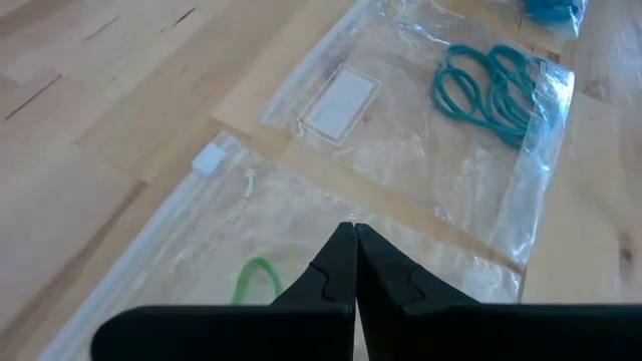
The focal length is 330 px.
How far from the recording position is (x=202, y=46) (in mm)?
189

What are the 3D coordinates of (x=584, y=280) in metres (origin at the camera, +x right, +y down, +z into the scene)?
(0.128, 0.047, 0.157)

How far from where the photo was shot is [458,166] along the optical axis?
0.581ft

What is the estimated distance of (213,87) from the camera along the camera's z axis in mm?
176

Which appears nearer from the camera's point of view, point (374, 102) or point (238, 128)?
point (238, 128)

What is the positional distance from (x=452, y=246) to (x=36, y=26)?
0.250 m

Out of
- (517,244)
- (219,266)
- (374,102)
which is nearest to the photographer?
(219,266)

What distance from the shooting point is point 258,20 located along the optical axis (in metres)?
0.206

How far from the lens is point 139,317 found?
0.034 meters

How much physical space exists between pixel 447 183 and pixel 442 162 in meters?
0.012

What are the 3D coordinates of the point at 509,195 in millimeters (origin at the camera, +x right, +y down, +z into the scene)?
(100, 6, 174)

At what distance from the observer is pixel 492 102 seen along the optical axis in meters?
0.204

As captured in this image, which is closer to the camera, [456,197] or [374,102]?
[456,197]

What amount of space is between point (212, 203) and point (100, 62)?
4.14 inches

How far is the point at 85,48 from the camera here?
17.6 cm

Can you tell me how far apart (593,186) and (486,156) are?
0.217ft

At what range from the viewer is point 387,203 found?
0.524 ft
